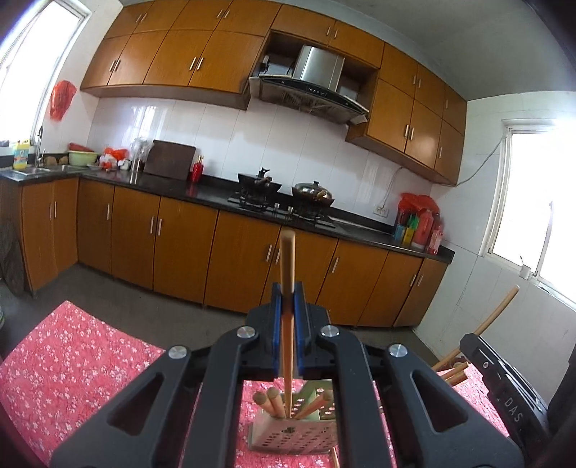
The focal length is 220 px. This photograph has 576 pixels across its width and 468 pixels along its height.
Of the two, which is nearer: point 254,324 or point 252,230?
point 254,324

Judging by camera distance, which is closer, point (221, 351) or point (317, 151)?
point (221, 351)

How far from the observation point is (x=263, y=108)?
1.592 m

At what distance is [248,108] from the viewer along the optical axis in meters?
1.576

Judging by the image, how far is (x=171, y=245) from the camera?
4.021 feet

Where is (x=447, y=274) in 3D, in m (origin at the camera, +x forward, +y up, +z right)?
(1.572, -0.347, 1.428)

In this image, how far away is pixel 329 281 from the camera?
1.437 m

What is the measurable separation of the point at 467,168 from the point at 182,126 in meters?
2.563

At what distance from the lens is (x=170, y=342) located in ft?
3.310

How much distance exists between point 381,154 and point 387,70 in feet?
2.541

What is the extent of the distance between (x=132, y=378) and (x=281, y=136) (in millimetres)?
1778

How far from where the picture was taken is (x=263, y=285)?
1.382 meters

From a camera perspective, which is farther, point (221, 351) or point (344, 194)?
point (344, 194)

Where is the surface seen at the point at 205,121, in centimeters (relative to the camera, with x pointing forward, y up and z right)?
(155.3, 93.3, -67.2)

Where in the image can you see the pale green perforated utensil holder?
(293,436)

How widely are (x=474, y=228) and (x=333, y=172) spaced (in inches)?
53.08

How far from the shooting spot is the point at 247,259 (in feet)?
4.321

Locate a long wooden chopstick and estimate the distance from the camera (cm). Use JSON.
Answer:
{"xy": [287, 274], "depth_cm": 10.5}

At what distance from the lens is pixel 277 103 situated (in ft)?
5.102
